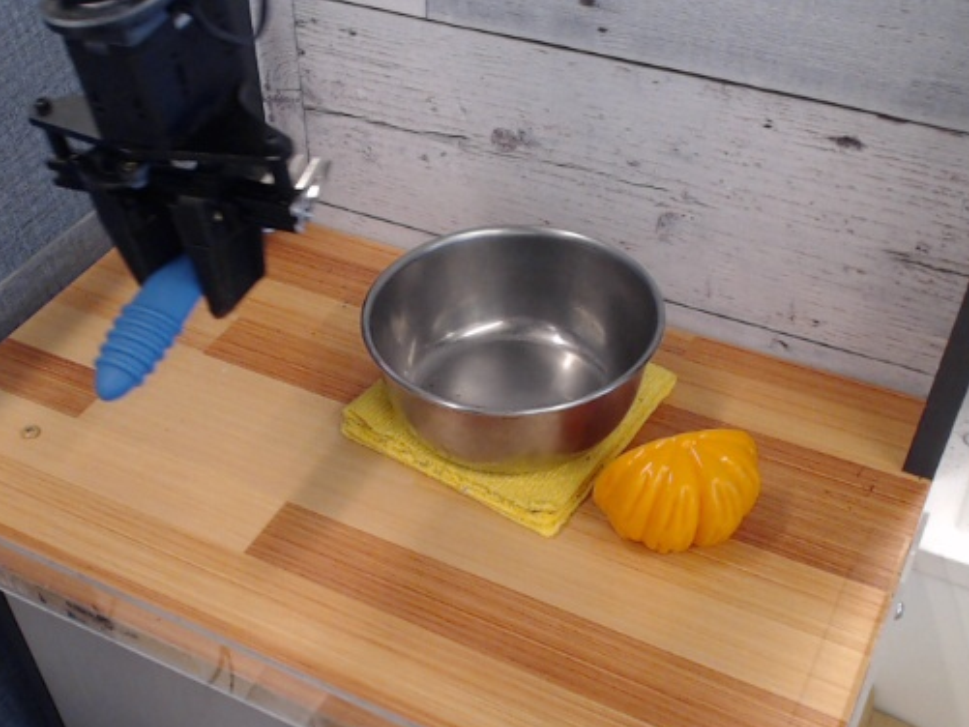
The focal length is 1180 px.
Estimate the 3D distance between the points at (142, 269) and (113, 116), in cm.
6.1
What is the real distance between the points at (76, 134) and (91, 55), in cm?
3.8
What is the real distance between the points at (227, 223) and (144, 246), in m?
0.041
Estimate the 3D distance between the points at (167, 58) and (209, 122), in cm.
2.5
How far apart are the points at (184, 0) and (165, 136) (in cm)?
4.0
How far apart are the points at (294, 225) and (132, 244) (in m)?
0.066
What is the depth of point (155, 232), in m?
0.407
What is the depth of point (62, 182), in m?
0.409
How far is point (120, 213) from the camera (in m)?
0.390
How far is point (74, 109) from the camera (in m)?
0.390
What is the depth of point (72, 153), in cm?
40.5
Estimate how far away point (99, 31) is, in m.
0.331
